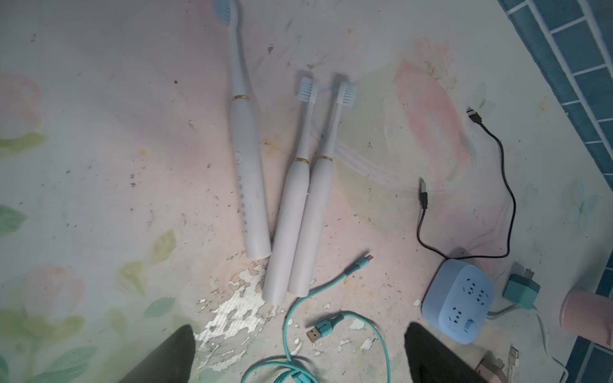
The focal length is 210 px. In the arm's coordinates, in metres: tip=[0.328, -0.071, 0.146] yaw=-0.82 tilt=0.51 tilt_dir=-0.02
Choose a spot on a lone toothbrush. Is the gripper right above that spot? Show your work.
Lone toothbrush: at (251, 185)
Going straight down, the gripper lands at: (254, 249)
Offset right in the picture ≈ -0.003 m
Offset up in the picture ≈ 0.056 m
Picture right, in the arm's axes = (cos(yaw), sin(yaw)) = (cos(-0.82), sin(-0.82)) = (0.682, -0.731)
Picture up, in the arm's axes = (-sin(yaw), cos(yaw)) = (0.731, 0.682)
Move = offset right × picture right + offset up × picture up = -0.003 × (0.682, -0.731) + 0.056 × (0.731, 0.682) = (0.039, 0.040) m
New position = tip + move = (0.328, -0.071) + (0.039, 0.040) = (0.367, -0.031) m
Length of the move = √(0.039² + 0.040²) = 0.056 m
Lined up (within 0.02 m)? 0.056 ≥ 0.02, so no
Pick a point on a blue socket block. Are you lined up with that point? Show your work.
Blue socket block: at (459, 299)
Going straight down, the gripper lands at: (254, 249)
Offset right in the picture ≈ 0.273 m
Offset up in the picture ≈ -0.093 m
Picture right, in the arm's axes = (cos(yaw), sin(yaw)) = (cos(-0.82), sin(-0.82)) = (0.682, -0.731)
Picture up, in the arm's axes = (-sin(yaw), cos(yaw)) = (0.731, 0.682)
Move = offset right × picture right + offset up × picture up = 0.273 × (0.682, -0.731) + (-0.093) × (0.731, 0.682) = (0.118, -0.263) m
New position = tip + move = (0.328, -0.071) + (0.118, -0.263) = (0.446, -0.334) m
Length of the move = √(0.118² + (-0.263)²) = 0.288 m
Lined up (within 0.02 m)? 0.288 ≥ 0.02, so no
